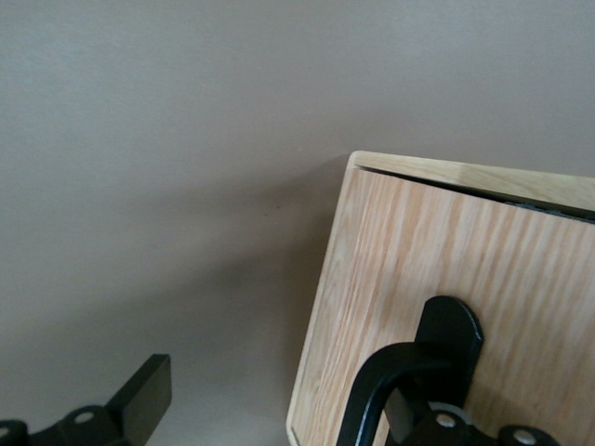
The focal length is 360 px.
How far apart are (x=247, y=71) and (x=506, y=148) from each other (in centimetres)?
33.3

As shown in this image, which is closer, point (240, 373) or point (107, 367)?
point (107, 367)

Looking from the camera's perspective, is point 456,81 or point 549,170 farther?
point 549,170

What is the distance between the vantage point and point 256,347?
0.399 meters

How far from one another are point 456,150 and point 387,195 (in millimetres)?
182

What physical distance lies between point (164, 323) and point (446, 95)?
0.385 meters

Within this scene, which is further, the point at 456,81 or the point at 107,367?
the point at 456,81

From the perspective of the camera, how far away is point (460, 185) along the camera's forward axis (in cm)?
22.8

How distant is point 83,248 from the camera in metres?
0.312

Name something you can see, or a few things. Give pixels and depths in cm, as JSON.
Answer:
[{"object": "black bar", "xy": [390, 386], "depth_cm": 12.9}]

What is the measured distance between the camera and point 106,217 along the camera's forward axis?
0.312 metres

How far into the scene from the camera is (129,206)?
12.46 inches

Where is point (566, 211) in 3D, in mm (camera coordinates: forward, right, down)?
(169, 126, -8)

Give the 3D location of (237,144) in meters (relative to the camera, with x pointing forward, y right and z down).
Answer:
(0.334, -0.058, -0.078)

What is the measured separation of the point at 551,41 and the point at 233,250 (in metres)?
0.444

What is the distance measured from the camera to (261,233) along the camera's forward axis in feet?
1.201

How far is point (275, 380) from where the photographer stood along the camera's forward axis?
0.420 m

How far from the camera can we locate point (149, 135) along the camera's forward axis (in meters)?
0.307
